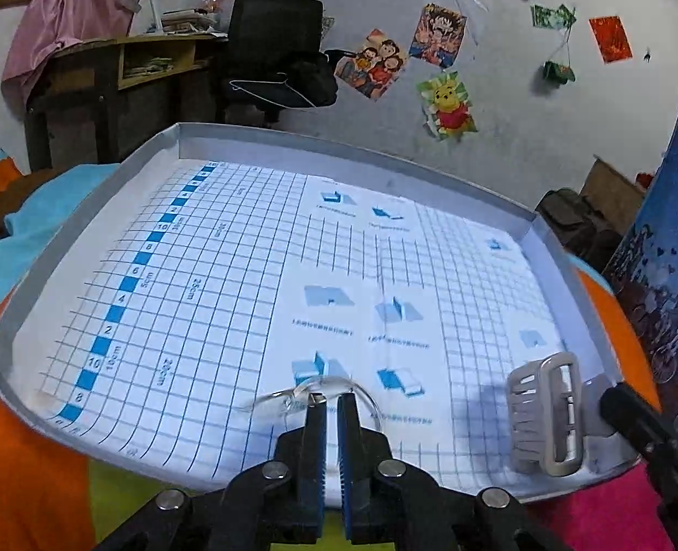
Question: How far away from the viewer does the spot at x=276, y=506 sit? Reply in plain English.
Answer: The distance between the lens and the spot at x=276, y=506 is 6.3 cm.

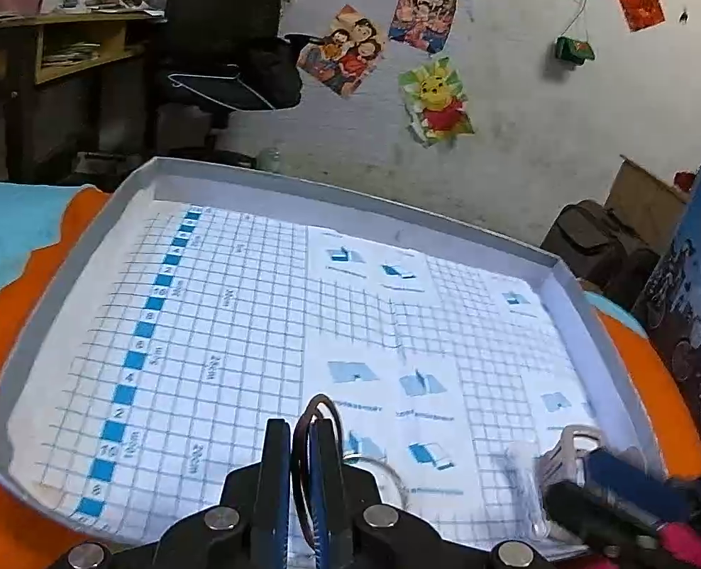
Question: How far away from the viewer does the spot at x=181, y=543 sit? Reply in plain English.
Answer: The distance between the lens and the spot at x=181, y=543 is 6.2 cm.

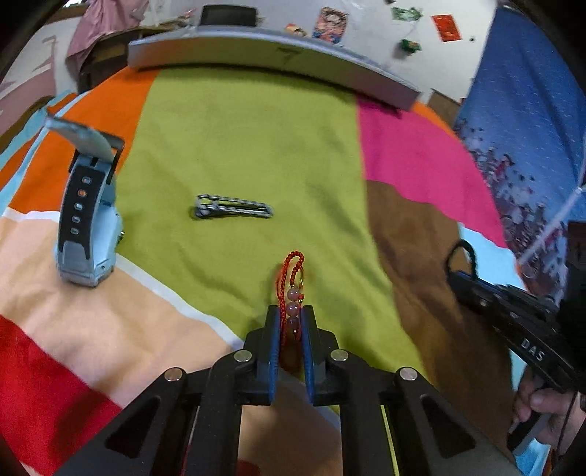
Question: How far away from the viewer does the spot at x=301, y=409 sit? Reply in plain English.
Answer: The distance between the lens and the spot at x=301, y=409 is 8.8 cm.

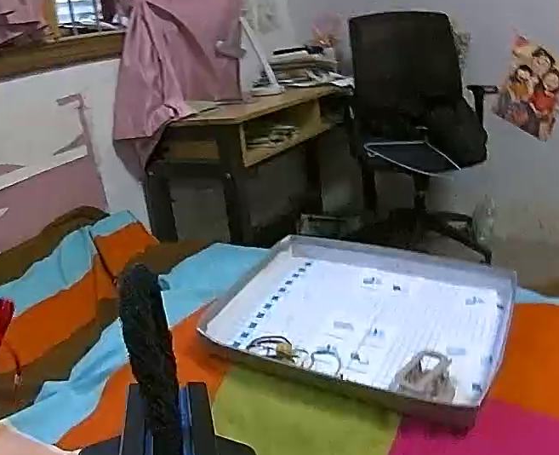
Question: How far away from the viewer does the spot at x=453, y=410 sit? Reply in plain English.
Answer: The distance between the lens and the spot at x=453, y=410 is 45.7 cm.

